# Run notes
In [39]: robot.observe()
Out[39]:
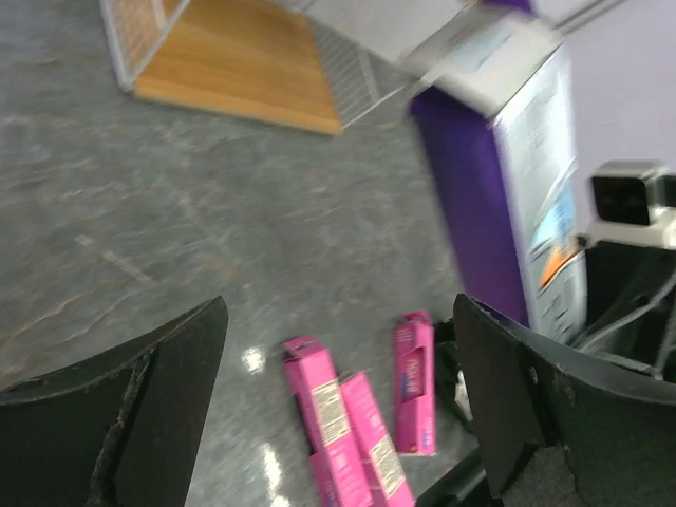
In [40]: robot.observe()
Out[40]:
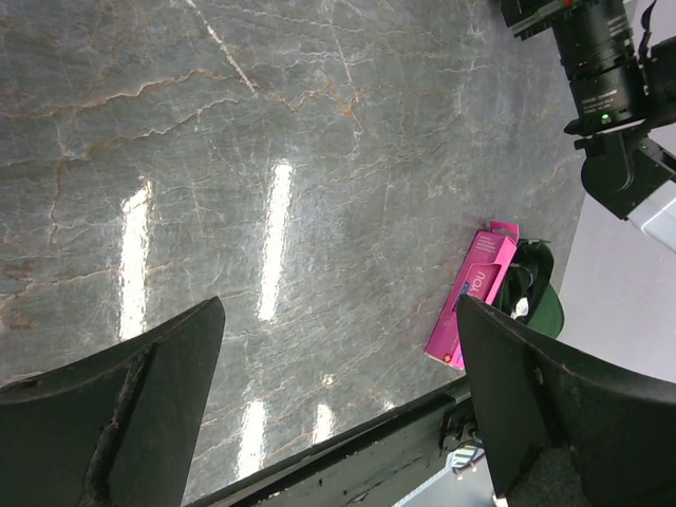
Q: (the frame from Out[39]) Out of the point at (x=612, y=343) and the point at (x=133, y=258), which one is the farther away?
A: point at (x=133, y=258)
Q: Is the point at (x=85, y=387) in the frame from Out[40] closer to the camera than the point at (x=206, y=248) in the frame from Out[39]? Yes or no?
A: Yes.
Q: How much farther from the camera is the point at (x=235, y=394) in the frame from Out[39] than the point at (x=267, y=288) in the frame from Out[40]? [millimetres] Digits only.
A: 70
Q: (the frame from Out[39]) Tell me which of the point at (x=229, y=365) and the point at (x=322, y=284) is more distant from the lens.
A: point at (x=322, y=284)
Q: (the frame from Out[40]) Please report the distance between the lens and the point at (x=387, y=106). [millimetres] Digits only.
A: 336
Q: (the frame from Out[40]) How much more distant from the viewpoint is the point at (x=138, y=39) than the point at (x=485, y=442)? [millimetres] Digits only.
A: 83
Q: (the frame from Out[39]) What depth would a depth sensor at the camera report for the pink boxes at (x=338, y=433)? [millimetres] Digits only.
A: 401
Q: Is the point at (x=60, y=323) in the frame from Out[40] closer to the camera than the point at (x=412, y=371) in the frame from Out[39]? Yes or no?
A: Yes.
